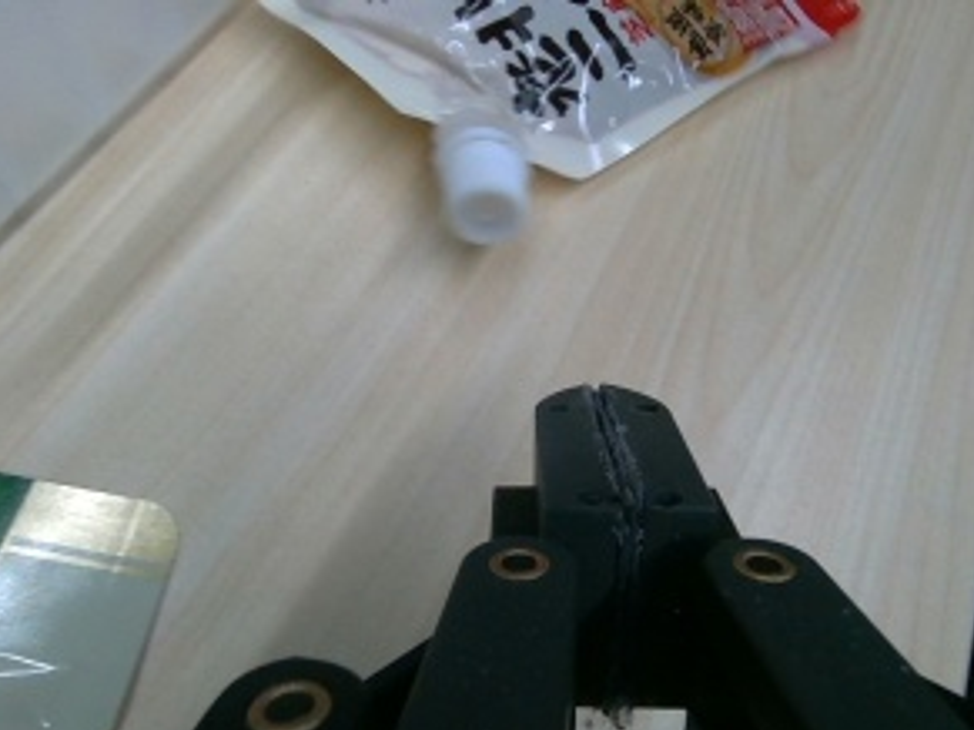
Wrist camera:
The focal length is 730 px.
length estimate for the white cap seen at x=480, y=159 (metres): 0.030
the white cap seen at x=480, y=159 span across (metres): 0.019
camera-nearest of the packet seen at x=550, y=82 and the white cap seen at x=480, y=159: white cap
